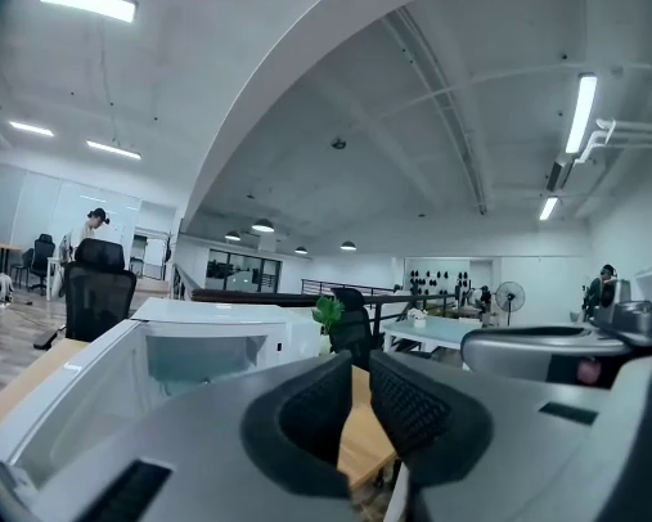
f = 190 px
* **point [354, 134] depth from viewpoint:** 7.5 ft.
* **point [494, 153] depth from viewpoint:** 6.9 ft.
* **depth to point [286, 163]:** 10.0 ft.
